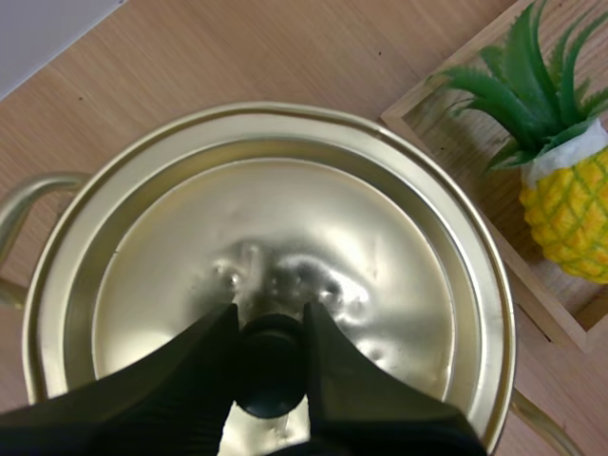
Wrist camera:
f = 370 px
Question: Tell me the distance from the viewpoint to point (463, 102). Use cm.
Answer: Estimated at 20.8 cm.

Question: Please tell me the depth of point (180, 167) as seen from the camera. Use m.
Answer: Somewhere near 0.133 m.

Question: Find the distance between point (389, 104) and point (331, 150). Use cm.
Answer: Straight line: 9.7 cm.

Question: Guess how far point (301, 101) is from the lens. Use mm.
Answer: The camera is 212 mm from point (301, 101).

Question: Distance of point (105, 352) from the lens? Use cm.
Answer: Point (105, 352) sits about 13.7 cm away.

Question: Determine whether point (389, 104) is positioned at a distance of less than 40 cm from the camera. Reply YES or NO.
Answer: YES

